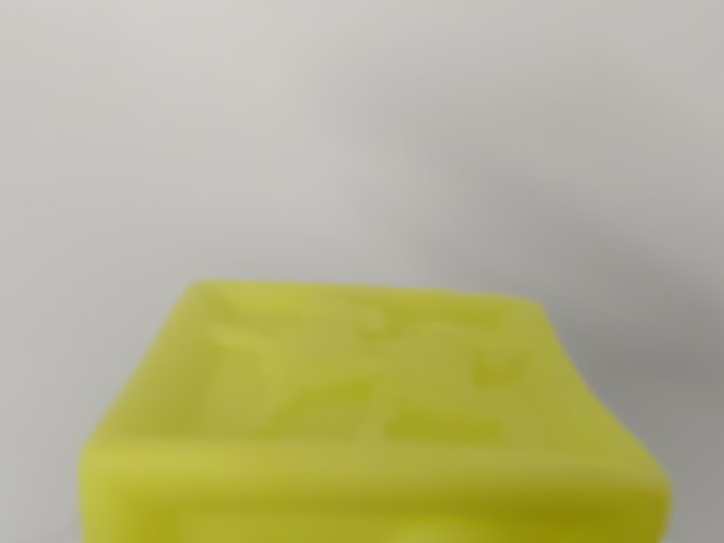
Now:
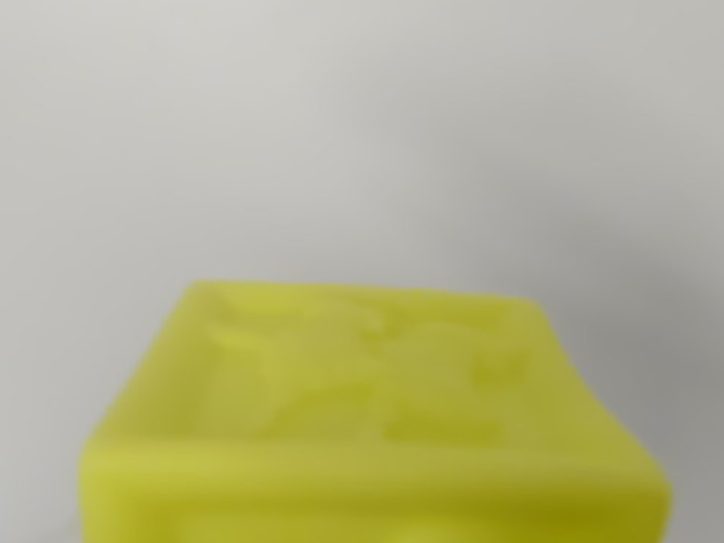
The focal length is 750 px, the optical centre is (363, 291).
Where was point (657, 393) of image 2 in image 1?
[714, 450]
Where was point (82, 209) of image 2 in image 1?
[26, 236]
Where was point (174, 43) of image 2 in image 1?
[134, 35]
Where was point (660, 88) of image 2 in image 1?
out of view
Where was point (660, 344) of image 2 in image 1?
[718, 393]
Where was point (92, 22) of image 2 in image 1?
[34, 10]
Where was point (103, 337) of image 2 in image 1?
[54, 386]
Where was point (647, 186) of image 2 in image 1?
[706, 205]
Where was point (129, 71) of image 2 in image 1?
[80, 69]
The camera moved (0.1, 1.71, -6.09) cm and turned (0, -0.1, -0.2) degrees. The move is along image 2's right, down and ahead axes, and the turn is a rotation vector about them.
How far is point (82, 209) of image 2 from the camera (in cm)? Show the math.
Match in image 1: (26, 236)
Lens distortion: small
Without the rotation = (26, 236) rotated by (0, 0.1, 0.2) degrees = (28, 235)
Parallax in x = 28 - 82 = -54 px
Pixels from centre = 28 - 363 = -335 px
Depth = (focal length * move right - pixels from centre * move ahead) / parallax = (750 * 0.1 - (-335) * (-6.09)) / (-54) = (75 - 2040.15) / (-54) = -1965.15 / (-54) = 36.4 cm
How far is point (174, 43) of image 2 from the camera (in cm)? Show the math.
Match in image 1: (134, 35)
Lens distortion: small
Without the rotation = (134, 35) rotated by (0, 0.1, 0.2) degrees = (136, 34)
Parallax in x = 136 - 174 = -38 px
Pixels from centre = 136 - 363 = -227 px
Depth = (focal length * move right - pixels from centre * move ahead) / parallax = (750 * 0.1 - (-227) * (-6.09)) / (-38) = (75 - 1382.43) / (-38) = -1307.43 / (-38) = 34.4 cm
